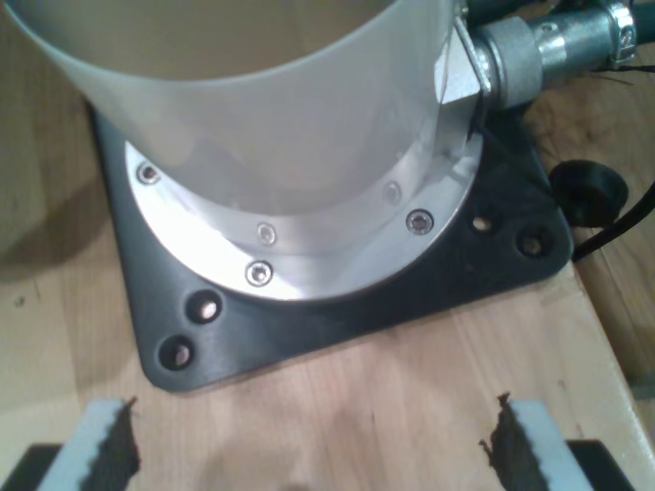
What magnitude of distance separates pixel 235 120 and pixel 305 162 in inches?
1.03

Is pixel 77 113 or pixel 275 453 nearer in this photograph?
pixel 275 453

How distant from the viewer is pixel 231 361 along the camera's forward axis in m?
0.204

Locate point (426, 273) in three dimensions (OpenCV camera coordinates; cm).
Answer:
(3.2, 0.8, 20.6)

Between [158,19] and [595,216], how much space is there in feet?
0.523

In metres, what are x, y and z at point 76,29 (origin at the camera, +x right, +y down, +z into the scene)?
(-0.042, -0.037, 0.105)

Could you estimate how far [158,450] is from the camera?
0.203 metres

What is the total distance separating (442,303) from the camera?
20.3 centimetres

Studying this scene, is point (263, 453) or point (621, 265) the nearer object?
point (263, 453)

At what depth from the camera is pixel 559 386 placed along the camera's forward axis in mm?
196

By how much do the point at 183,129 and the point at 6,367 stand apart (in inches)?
5.62

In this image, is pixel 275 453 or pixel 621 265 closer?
pixel 275 453

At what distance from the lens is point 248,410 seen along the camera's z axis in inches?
8.02

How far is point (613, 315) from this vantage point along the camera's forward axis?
90.0 cm

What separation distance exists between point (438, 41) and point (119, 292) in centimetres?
14.2

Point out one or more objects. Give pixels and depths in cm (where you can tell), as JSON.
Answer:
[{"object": "black cable", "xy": [614, 230]}, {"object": "black plate", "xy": [338, 307], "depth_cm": 20.5}, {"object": "metal connector", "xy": [542, 52], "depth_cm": 18.3}]

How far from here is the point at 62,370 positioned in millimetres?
214

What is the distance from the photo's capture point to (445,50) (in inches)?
5.98
